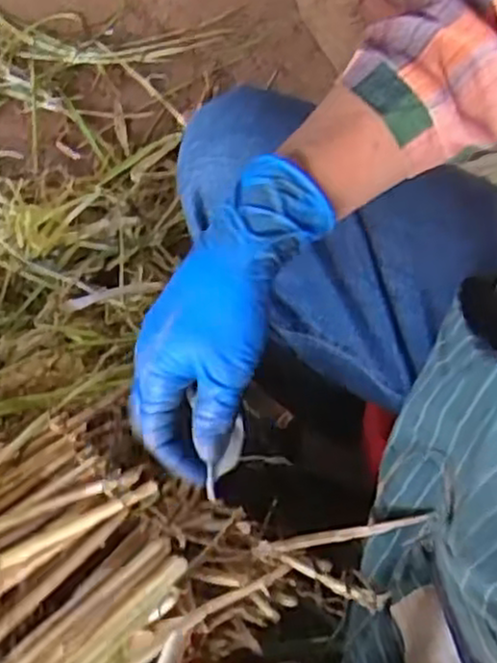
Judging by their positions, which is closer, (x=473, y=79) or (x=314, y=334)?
(x=473, y=79)

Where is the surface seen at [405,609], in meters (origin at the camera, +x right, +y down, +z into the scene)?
(0.090, 0.160, 0.468)

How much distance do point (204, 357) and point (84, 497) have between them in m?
0.115

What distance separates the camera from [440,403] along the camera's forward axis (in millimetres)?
437

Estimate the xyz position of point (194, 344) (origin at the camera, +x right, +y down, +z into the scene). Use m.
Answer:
(-0.027, 0.006, 0.369)

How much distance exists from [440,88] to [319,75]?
708 millimetres

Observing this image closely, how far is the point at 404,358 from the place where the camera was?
0.526 meters

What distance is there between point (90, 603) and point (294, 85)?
0.806m

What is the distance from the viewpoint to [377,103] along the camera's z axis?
372 millimetres

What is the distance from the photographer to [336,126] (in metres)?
0.369

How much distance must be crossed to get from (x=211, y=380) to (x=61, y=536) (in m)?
0.123

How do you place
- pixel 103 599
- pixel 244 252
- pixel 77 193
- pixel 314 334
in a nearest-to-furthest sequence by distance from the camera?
pixel 244 252 → pixel 103 599 → pixel 314 334 → pixel 77 193

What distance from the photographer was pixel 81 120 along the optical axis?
1.029 m

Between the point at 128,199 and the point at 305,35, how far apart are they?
14.95 inches

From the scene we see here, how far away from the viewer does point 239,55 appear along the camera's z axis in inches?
41.66

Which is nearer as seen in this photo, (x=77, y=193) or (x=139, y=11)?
(x=77, y=193)

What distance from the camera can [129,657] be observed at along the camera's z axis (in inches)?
17.24

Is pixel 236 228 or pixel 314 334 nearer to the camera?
pixel 236 228

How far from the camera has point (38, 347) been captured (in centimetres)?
80.3

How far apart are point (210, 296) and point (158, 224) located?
1.946 feet

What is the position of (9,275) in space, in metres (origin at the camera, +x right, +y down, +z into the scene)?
(-0.300, -0.070, 0.903)

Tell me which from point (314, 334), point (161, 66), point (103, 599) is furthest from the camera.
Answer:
point (161, 66)

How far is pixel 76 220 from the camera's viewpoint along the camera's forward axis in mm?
931
